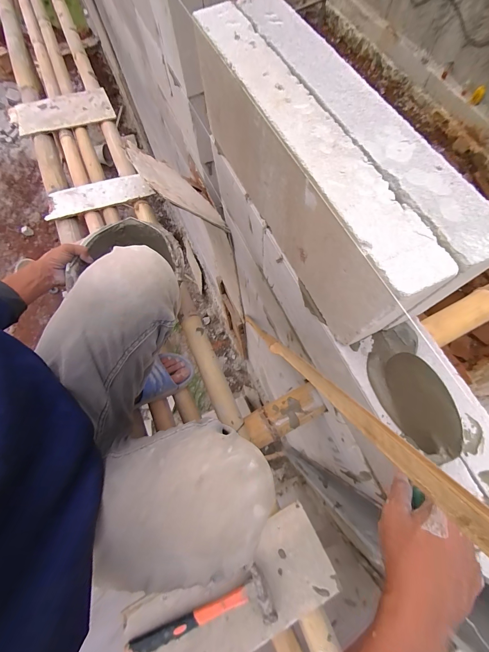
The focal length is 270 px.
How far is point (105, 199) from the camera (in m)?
0.938
